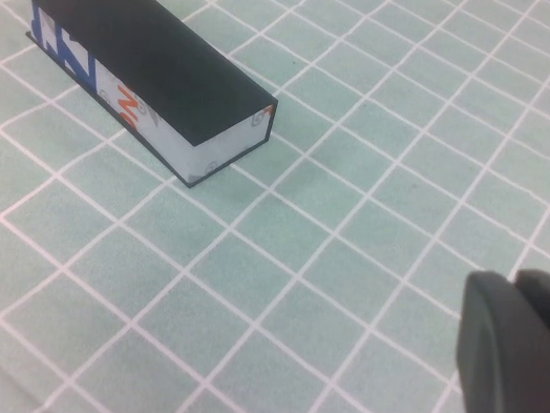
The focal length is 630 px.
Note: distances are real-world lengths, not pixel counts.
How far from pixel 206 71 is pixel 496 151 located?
209 millimetres

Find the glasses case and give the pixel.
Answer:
(148, 55)

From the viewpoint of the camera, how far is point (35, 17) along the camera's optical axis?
0.406 meters

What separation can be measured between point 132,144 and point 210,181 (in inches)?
2.09

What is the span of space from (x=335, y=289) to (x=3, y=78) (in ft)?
0.799

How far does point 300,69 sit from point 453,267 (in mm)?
183

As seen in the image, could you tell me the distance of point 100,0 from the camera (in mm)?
410

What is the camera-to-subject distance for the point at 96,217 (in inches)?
13.85

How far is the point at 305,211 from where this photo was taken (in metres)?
0.382

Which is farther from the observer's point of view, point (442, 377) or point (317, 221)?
point (317, 221)

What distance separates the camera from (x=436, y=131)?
0.447 meters

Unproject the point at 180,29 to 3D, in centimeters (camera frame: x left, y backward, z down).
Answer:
(6.1, -40.8, -11.3)

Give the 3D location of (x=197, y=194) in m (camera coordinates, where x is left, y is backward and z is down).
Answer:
(0.046, -0.375, -0.007)

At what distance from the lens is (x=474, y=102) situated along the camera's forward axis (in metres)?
0.475

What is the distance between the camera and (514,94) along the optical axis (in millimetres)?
490

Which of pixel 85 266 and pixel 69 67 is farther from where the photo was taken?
pixel 69 67

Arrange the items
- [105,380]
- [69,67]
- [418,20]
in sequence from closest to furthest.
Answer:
[105,380] → [69,67] → [418,20]

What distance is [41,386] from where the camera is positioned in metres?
0.292
